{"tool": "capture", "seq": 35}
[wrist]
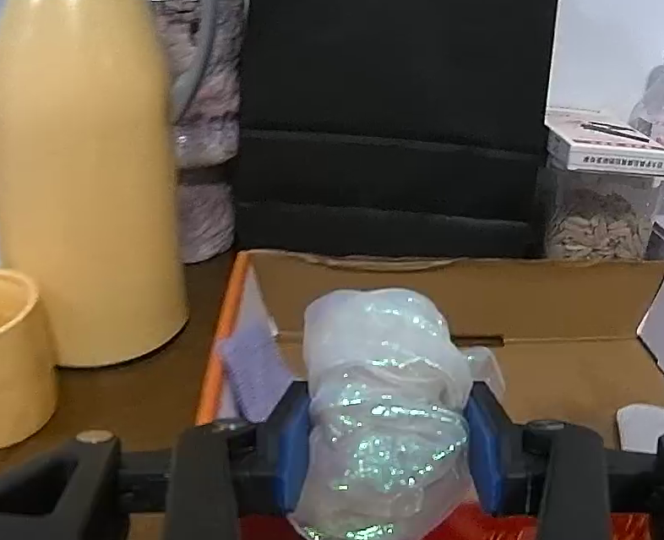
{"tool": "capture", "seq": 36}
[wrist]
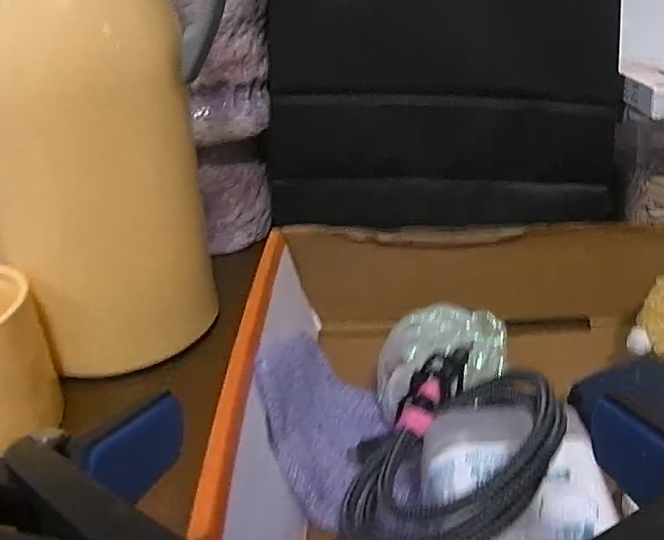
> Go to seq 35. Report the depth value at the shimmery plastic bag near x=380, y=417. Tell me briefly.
Estimated at 128 millimetres.
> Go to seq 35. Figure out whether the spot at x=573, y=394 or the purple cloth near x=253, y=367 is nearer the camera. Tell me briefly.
the purple cloth near x=253, y=367
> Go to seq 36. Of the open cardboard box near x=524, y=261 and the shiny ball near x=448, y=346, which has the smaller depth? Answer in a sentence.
The shiny ball is nearer.
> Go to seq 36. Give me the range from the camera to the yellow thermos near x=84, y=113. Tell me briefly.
Estimated at 299 millimetres.
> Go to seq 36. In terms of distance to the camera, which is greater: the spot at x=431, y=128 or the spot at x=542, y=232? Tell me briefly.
The spot at x=431, y=128, by depth.
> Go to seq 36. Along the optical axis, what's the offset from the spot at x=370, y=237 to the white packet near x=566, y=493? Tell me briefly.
-161 millimetres, approximately.
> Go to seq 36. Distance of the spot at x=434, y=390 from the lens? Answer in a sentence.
That's 257 millimetres.
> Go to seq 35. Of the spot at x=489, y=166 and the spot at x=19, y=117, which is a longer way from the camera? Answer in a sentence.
The spot at x=489, y=166 lies farther out.
